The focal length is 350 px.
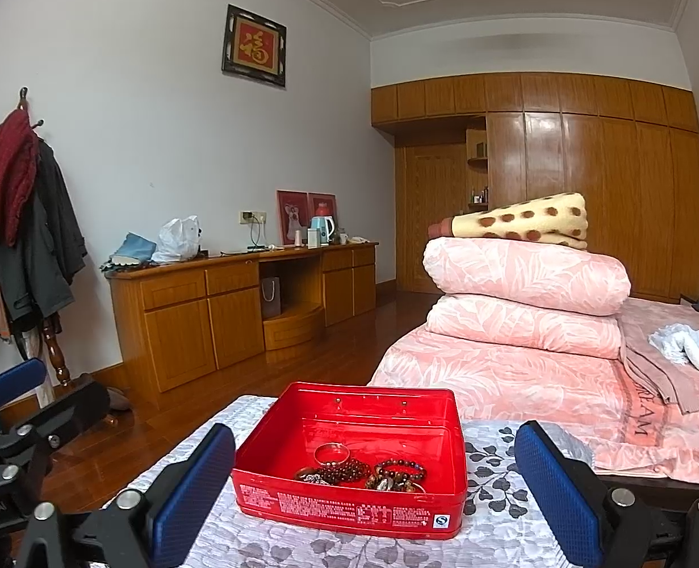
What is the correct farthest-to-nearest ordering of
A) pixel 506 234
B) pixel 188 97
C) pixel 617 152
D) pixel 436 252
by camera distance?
pixel 617 152 → pixel 188 97 → pixel 436 252 → pixel 506 234

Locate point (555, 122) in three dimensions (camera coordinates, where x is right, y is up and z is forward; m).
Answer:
(1.960, 1.655, 2.738)

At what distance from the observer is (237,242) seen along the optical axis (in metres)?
2.44

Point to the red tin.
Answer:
(352, 512)

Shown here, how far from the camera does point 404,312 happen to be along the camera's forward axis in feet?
10.65

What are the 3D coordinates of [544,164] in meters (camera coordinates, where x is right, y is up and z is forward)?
(1.857, 1.222, 2.883)

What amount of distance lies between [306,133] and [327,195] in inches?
25.11

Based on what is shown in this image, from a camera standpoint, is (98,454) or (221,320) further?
(221,320)

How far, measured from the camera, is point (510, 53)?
2.86 meters

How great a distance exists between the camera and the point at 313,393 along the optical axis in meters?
0.52

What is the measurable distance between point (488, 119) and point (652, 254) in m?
2.11

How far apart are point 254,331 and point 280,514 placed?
1791mm

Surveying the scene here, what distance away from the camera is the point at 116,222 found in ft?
5.41

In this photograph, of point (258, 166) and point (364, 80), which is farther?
point (364, 80)

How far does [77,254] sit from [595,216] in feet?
12.86

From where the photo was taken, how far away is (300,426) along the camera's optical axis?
1.668 ft

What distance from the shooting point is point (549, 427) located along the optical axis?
45.9cm

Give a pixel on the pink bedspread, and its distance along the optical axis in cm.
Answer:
(574,393), 68.7 cm

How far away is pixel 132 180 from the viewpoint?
1.71 meters
